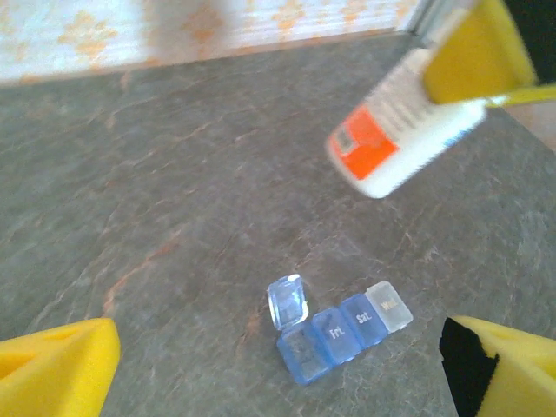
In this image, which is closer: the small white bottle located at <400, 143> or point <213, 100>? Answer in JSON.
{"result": "small white bottle located at <400, 143>"}
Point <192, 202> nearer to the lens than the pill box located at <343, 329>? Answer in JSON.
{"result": false}
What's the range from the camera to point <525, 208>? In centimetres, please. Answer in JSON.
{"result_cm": 44.0}
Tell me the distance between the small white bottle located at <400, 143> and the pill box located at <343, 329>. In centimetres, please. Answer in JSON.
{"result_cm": 17.0}
